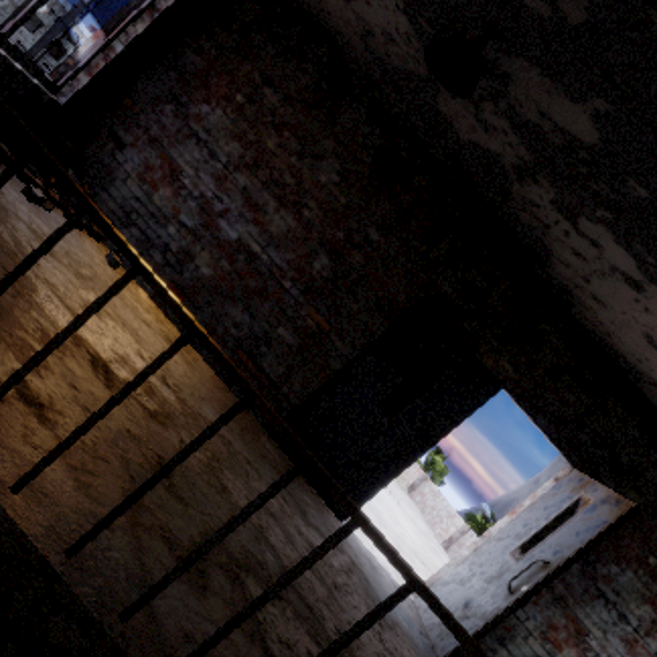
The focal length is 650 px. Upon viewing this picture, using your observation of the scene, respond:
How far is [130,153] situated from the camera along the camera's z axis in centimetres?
670

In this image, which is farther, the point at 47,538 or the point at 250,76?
the point at 250,76

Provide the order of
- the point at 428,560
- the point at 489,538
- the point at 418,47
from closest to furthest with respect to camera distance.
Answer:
1. the point at 418,47
2. the point at 489,538
3. the point at 428,560

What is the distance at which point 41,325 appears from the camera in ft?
10.8

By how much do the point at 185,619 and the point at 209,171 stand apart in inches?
205

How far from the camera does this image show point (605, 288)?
237 inches

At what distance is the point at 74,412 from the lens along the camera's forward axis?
9.41 ft

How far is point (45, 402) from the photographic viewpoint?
268 cm

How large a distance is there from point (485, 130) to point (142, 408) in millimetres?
3575

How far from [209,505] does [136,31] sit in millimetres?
4684

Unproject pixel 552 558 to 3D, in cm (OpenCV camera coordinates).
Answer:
(191, 202, 617)

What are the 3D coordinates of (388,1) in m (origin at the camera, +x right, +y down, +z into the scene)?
(0.43, -2.54, 5.08)

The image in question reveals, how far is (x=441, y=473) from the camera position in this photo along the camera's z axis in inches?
3086

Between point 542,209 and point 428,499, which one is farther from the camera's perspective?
point 428,499

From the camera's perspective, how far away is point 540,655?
7.29m

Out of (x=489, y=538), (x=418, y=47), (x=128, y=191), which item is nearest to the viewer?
(x=418, y=47)

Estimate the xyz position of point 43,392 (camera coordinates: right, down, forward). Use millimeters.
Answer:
(-1274, 284, 2732)

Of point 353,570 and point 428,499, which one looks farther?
point 428,499

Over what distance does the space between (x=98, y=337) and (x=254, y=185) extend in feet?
10.7

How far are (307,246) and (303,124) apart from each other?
1.29 m

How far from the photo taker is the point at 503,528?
7149mm

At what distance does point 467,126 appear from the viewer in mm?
5698

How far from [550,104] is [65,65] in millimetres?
4382
